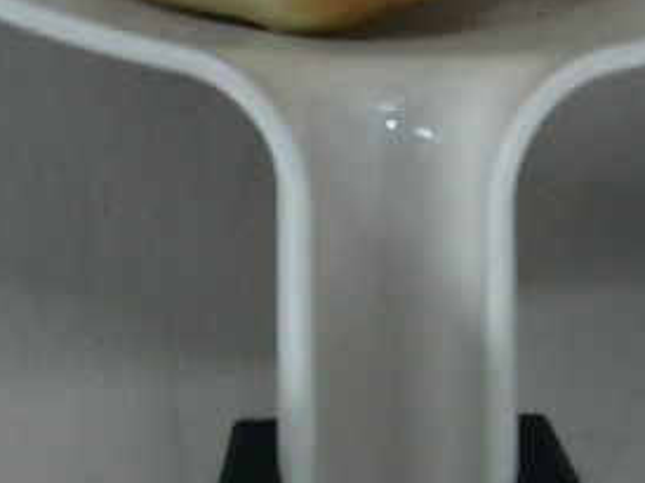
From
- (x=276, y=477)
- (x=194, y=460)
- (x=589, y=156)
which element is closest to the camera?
(x=276, y=477)

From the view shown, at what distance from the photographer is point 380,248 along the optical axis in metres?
0.14

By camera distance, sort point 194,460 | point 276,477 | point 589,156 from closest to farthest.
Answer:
point 276,477 < point 589,156 < point 194,460

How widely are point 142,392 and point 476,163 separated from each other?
4.41 inches

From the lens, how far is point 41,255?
0.22 metres

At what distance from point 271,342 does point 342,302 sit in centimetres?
8.4

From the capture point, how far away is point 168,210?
8.60 inches

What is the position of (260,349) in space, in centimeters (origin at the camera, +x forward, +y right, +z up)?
(22.0, -1.3, -2.2)

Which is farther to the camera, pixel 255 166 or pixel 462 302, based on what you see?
pixel 255 166

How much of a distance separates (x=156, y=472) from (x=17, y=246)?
5.5 centimetres

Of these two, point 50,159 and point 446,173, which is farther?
point 50,159

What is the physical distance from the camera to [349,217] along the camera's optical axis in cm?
14.2

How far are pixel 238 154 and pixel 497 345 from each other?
0.09 meters

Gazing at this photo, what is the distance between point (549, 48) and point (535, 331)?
3.37 inches

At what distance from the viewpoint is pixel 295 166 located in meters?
0.14

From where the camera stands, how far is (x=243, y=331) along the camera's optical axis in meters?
0.22

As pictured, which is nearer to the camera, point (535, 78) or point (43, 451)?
point (535, 78)

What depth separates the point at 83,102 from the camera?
21.2 cm

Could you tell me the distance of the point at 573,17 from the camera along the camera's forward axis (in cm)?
16.5

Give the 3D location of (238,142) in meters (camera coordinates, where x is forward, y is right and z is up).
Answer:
(0.212, -0.016, 0.019)

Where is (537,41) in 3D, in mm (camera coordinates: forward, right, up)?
(152, 30, 27)

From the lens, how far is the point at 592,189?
0.694ft

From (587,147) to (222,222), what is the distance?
0.236 ft
